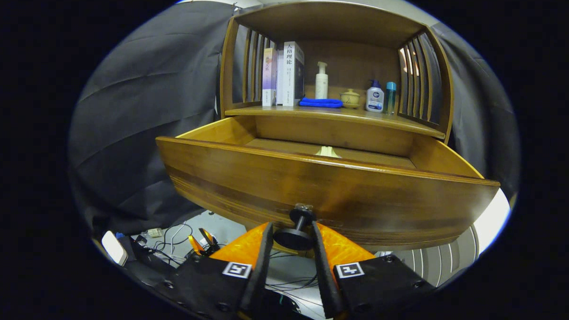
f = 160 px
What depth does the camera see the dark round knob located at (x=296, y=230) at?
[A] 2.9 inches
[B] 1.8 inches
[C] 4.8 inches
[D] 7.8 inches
[C] 4.8 inches
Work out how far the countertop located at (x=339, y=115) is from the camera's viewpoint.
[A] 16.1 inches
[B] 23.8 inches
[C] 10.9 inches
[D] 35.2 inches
[C] 10.9 inches
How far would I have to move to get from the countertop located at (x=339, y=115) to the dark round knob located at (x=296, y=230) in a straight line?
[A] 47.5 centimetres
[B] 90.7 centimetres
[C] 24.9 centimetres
[C] 24.9 centimetres
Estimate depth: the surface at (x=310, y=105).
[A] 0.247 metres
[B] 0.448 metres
[B] 0.448 metres
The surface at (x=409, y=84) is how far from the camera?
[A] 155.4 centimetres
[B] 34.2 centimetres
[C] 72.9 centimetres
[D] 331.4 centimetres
[B] 34.2 centimetres
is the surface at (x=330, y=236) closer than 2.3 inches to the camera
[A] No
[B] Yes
[A] No
